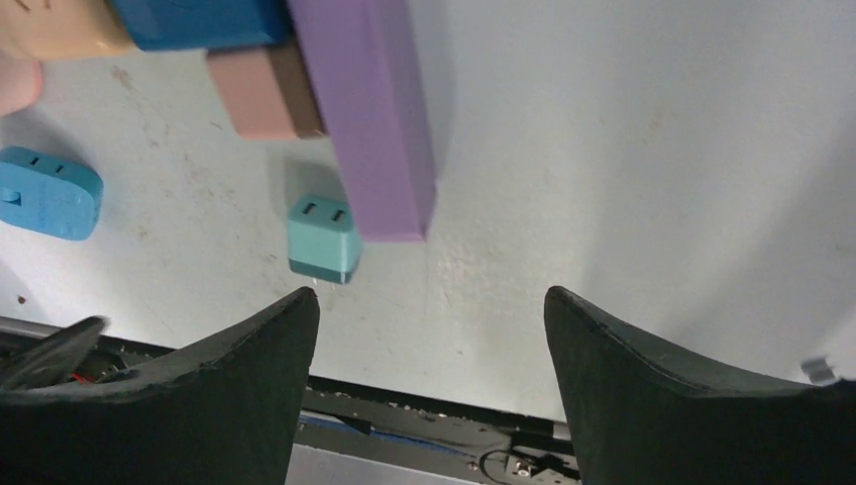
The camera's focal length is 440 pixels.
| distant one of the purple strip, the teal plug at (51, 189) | teal plug |
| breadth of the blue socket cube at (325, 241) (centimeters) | 4 |
